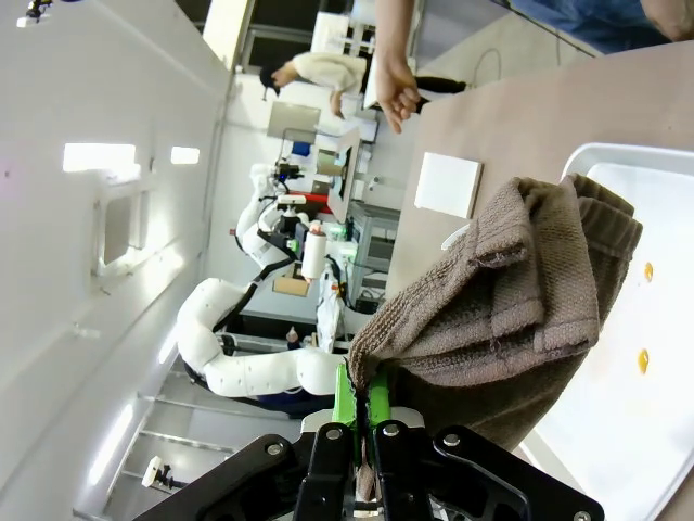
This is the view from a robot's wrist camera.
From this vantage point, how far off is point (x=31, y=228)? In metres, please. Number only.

1.7

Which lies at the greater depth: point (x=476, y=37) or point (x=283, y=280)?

point (x=283, y=280)

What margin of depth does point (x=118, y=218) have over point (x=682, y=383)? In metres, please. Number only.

2.6

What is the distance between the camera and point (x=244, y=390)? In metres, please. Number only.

1.0

